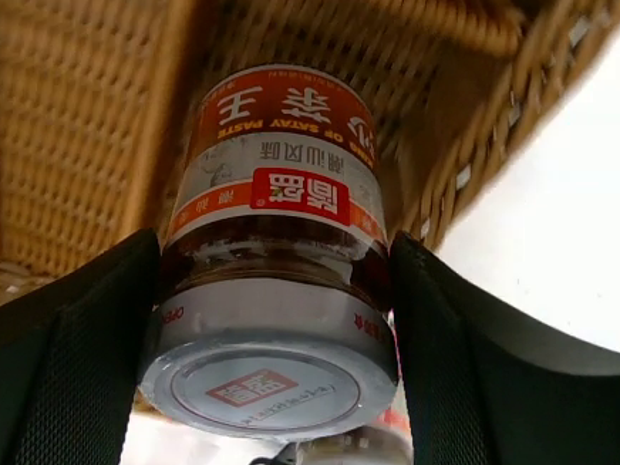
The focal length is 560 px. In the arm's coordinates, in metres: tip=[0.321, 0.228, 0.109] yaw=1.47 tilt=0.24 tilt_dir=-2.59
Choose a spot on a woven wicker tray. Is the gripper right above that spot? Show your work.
Woven wicker tray: at (36, 34)
Where the gripper would land: (273, 241)
Gap right in the picture ~ -0.112 m
Gap up in the picture ~ 0.011 m
Picture right, in the arm's axes = (cos(yaw), sin(yaw)) = (cos(1.47), sin(1.47)) = (0.101, 0.995)
Picture up, in the arm's axes = (-sin(yaw), cos(yaw)) = (-0.995, 0.101)
Move = gap right * picture right + gap up * picture up = -0.112 * (0.101, 0.995) + 0.011 * (-0.995, 0.101) = (-0.022, -0.110) m
Target = tip + move = (0.321, 0.228) + (-0.022, -0.110) = (0.299, 0.118) m
Length of the move = sqrt((-0.022)**2 + (-0.110)**2) = 0.112 m
Lined up (within 0.02 m)? 0.112 >= 0.02, so no
